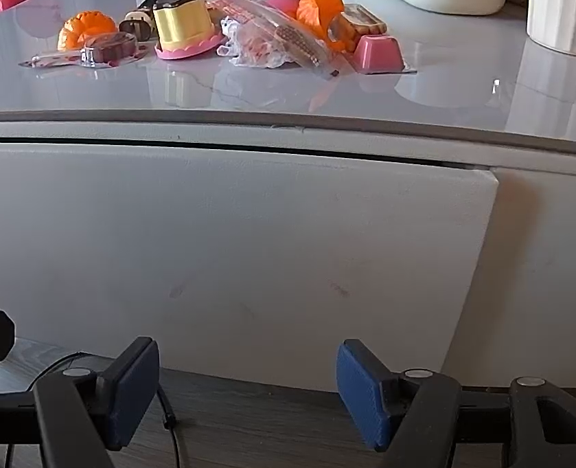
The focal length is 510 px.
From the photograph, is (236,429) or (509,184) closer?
(509,184)

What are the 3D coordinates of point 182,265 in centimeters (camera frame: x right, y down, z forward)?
(-7.4, 2.2, 35.8)

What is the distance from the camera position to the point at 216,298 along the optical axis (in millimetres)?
373

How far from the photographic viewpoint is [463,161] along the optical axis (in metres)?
0.286

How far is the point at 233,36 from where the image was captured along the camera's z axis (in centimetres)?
35.0

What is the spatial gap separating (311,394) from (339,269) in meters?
0.302

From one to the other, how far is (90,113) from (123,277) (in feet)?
0.429

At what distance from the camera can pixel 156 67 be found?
36.4 centimetres

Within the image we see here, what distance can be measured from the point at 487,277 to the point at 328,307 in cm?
11.4

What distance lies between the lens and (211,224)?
33.1cm

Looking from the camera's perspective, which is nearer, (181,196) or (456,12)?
(181,196)

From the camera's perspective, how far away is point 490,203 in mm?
290

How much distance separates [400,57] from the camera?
0.348m

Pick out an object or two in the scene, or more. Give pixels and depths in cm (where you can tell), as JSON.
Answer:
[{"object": "pink mould", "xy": [373, 52], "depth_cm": 34.2}, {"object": "cable", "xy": [171, 422]}, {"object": "orange toy", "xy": [84, 27], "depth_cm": 40.3}, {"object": "yellow pudding toy", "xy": [182, 22], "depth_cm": 35.7}, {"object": "clear snack bag", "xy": [275, 35]}]

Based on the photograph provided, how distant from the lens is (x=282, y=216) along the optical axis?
31.8cm

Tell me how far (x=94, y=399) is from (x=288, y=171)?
22.3 cm

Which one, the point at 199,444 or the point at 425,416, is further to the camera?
the point at 199,444

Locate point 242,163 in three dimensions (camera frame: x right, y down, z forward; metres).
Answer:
(-0.026, -0.041, 0.299)
